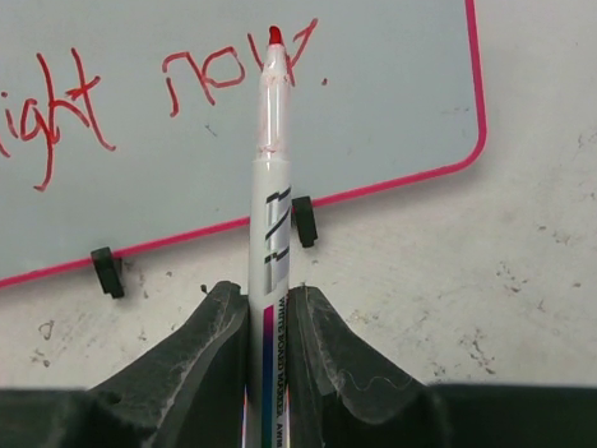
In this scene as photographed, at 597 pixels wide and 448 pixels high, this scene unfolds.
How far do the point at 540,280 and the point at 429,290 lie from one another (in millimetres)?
75

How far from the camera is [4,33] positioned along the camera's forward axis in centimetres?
32.8

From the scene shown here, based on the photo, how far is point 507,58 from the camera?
0.477m

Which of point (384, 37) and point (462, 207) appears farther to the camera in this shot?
point (462, 207)

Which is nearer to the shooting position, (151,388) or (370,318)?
(151,388)

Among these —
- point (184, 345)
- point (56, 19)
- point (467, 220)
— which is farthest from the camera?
point (467, 220)

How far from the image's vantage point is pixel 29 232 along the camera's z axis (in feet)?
1.225

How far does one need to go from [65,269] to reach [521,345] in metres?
0.312

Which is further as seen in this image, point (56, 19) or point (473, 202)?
point (473, 202)

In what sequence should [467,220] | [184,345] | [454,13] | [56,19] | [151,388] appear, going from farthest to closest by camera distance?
[467,220] > [454,13] > [56,19] > [184,345] > [151,388]

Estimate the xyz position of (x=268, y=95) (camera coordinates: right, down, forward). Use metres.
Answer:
(-0.008, -0.032, 0.137)

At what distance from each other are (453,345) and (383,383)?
0.302m

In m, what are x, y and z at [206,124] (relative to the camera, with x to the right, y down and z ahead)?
(-0.061, -0.065, 0.363)

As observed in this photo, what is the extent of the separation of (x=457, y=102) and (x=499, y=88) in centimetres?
10.6

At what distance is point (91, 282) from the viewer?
404 millimetres

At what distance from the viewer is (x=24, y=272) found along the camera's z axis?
1.257 feet

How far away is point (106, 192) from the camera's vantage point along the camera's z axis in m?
0.370

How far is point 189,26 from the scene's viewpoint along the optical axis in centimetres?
34.0

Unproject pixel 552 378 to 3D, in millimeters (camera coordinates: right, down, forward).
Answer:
(158, 96, 347)

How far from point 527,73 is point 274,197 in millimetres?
404

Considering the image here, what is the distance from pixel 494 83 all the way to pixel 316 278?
227mm

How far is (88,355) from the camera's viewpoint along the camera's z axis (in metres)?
0.377

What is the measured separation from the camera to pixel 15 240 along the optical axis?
37.4 cm
